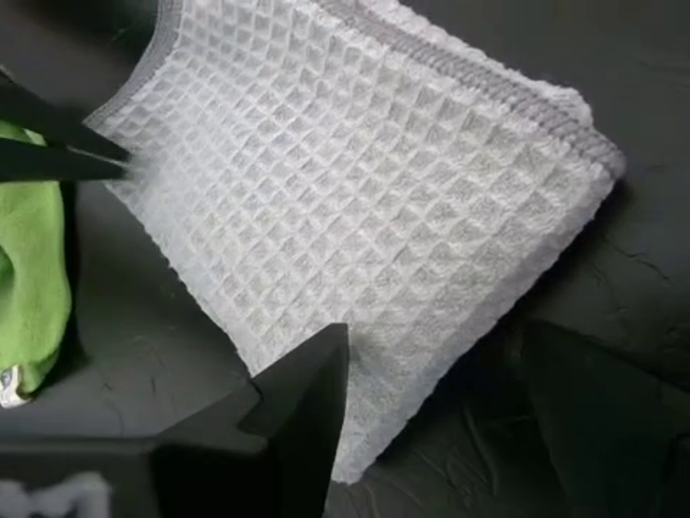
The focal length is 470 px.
Q: Camera view: the green cloth located at (0, 300) left or right of the gripper?
A: Hmm, left.
Q: how far forward must the claw go to be level with the green cloth located at (0, 300)
(Unit: cm)
A: Something like 13.4 cm.
